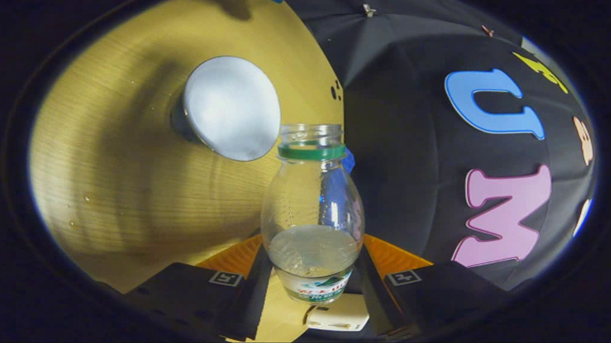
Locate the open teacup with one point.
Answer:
(231, 107)

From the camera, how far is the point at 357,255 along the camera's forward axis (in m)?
0.111

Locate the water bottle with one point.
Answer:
(312, 214)

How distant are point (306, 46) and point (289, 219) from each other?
0.505 meters

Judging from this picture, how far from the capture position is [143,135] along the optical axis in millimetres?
90

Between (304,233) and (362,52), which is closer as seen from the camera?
(304,233)

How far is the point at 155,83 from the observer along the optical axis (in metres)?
0.093

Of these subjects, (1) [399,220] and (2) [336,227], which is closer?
(2) [336,227]

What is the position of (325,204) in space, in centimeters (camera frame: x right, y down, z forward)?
(1.0, 1.9, 9.8)

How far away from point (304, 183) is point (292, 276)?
0.066 metres

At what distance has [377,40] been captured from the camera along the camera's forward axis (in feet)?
1.941

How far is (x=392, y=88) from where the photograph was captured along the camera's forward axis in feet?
2.071

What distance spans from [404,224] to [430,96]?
520 mm

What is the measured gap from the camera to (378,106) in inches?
26.52

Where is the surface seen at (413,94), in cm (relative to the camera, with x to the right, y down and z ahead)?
(39.7, -32.8, 59.6)

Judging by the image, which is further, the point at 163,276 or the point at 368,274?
the point at 368,274

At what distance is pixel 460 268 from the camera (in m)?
0.065

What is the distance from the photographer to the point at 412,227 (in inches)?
19.09

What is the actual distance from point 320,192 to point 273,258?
0.055 meters
